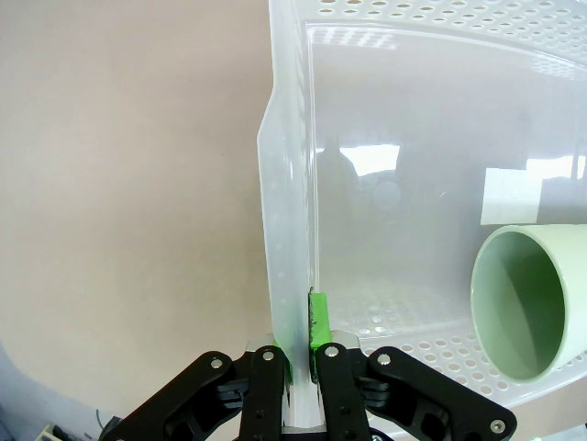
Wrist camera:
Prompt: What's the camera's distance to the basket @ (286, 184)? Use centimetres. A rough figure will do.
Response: 10 centimetres

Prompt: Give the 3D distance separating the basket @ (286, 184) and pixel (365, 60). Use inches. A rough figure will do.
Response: 5 inches

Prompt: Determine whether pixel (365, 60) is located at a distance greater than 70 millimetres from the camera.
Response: yes

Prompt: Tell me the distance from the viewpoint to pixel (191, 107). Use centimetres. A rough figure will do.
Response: 20 centimetres

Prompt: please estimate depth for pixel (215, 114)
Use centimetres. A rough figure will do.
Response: 20 centimetres

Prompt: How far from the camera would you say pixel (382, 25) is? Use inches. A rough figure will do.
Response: 6 inches

